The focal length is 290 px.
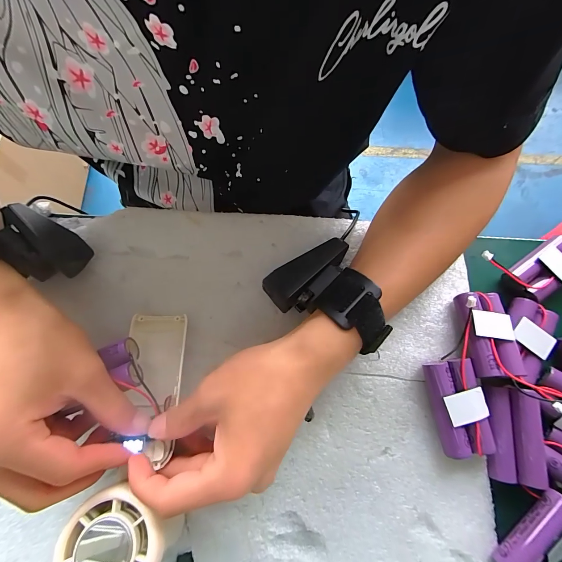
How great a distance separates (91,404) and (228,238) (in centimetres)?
15.5

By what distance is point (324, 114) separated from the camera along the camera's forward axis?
22.5cm

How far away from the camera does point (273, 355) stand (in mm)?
173

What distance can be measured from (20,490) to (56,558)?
0.046m

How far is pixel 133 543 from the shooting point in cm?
15.7

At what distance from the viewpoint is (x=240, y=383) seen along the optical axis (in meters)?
0.166

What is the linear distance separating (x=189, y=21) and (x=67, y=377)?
0.684 feet

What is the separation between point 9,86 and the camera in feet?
0.560

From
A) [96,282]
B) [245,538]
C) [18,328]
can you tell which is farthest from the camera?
[96,282]

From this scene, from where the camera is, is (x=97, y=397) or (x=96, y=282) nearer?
(x=97, y=397)

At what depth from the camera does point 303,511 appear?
0.211 meters

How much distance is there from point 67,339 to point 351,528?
0.229 metres

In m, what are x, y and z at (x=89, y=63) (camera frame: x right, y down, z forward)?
(-0.122, -0.138, 0.184)

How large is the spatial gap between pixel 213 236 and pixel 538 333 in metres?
0.283

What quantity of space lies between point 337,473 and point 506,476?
0.400 feet

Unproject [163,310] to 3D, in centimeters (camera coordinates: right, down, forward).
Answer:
(-9.8, 2.5, 24.1)

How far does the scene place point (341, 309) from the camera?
179 millimetres

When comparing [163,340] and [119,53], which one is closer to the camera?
[119,53]

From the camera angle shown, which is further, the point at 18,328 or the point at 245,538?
the point at 245,538

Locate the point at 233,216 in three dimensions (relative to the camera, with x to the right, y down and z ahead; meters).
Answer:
(-0.043, -0.058, 0.262)

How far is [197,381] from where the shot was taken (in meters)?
0.227

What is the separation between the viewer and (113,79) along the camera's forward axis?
0.633ft

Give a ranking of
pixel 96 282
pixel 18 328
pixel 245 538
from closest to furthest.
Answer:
pixel 18 328 → pixel 245 538 → pixel 96 282
